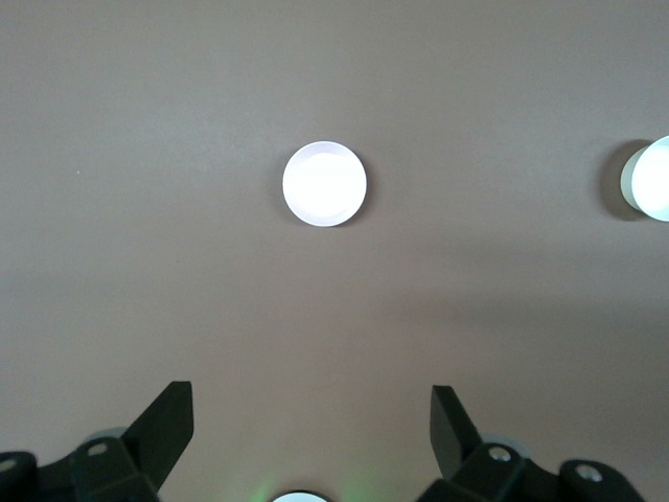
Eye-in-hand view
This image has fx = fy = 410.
Q1. camera to the spot at (309, 317) distance pls
I need it in mm.
A1. About 645mm.

Q2. camera to the white bowl @ (652, 180) distance pls
I need it in mm.
A2. About 560mm.

Q3. camera to the spot at (626, 358) distance pls
I need it in mm.
A3. About 628mm.

Q4. camera to the spot at (95, 175) distance pls
I need it in mm.
A4. About 626mm.

Q5. camera to the spot at (258, 115) distance pls
I need it in mm.
A5. About 604mm.

Q6. camera to the spot at (268, 55) distance pls
I need it in mm.
A6. About 590mm.

Q7. Camera-to-spot at (213, 184) range? I need it in mm.
A7. Estimated at 622mm.

Q8. Give the 3D distance separating the spot at (268, 55) and the spot at (309, 317). I need it in mm.
A8. They're about 398mm apart.

